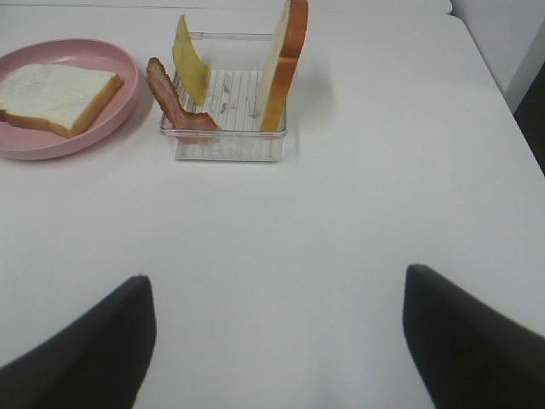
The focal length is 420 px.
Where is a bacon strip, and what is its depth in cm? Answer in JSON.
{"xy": [162, 87], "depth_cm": 43.9}
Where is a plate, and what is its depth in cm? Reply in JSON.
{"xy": [20, 142], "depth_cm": 48.7}
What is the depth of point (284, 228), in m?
0.42
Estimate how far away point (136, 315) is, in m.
0.10
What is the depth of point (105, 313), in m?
0.09
